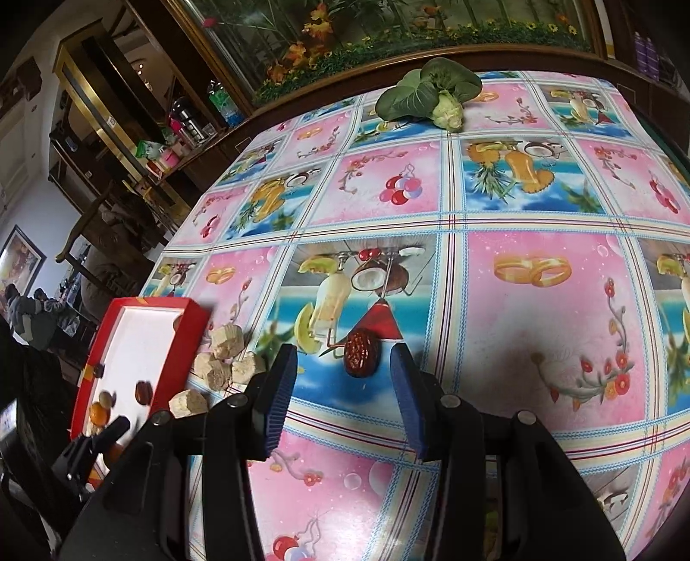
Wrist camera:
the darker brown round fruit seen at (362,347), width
20 mm.
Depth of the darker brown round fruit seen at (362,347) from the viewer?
139 mm.
